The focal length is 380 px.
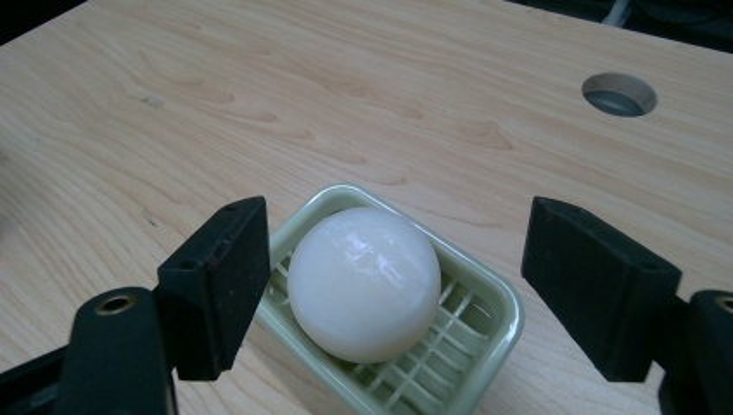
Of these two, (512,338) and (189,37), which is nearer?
(512,338)

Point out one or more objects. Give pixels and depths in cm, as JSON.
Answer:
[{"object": "white soap", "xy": [363, 280], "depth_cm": 15.0}, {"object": "pale green soap dish", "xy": [483, 332], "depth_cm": 17.0}]

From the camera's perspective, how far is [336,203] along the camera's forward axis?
20.6cm

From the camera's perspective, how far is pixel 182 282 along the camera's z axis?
66mm

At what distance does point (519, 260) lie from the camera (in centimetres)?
20.8

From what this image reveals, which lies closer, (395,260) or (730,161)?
(395,260)

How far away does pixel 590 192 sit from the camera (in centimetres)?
22.9

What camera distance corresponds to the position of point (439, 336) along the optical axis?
0.564 feet

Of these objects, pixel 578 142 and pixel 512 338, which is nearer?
pixel 512 338

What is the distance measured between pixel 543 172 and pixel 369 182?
0.369 ft

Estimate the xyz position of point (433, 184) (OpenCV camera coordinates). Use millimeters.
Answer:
(43, -15, 243)

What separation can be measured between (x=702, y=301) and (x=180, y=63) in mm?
396

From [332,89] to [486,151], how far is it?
0.134 metres

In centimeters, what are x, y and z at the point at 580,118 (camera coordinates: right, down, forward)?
(15.1, -6.3, 26.4)

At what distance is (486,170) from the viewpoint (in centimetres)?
24.6

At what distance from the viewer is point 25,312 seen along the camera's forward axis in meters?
0.217

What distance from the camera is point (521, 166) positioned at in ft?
0.802

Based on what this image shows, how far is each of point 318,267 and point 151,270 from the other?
5.16 inches
